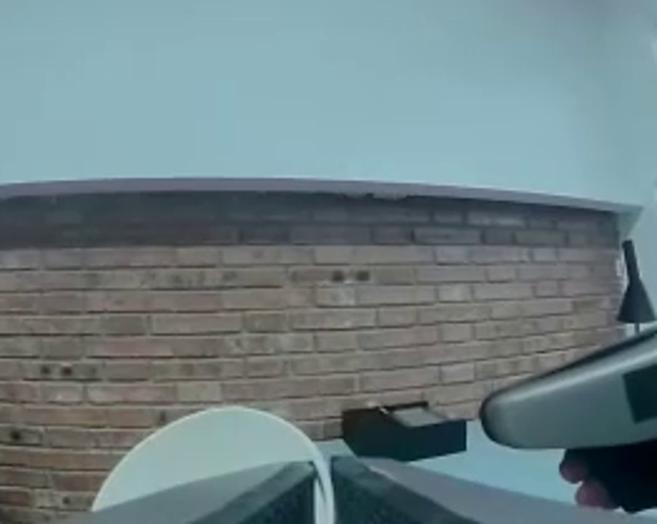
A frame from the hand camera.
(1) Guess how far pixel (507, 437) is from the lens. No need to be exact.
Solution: 139 mm
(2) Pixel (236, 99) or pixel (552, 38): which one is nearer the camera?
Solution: pixel (236, 99)
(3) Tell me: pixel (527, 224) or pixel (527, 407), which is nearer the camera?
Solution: pixel (527, 407)
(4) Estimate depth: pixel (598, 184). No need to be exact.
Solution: 1127 mm
